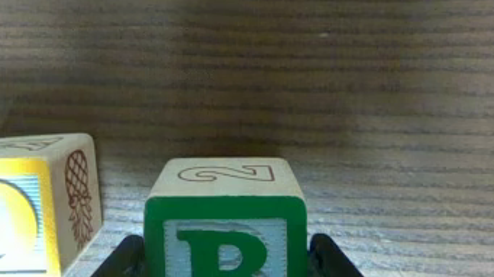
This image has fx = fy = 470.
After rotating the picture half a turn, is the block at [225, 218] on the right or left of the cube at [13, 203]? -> Left
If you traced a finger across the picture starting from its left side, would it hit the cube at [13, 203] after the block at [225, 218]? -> No
